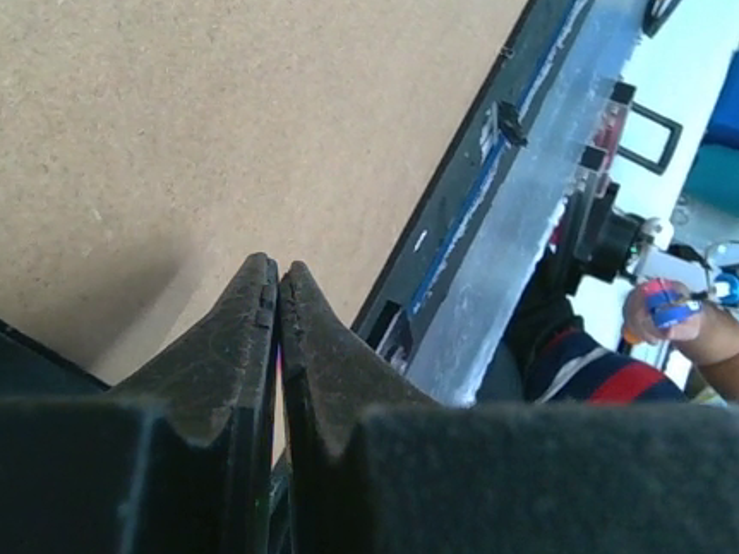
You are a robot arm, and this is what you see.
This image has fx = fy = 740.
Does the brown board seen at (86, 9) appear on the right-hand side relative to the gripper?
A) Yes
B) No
B)
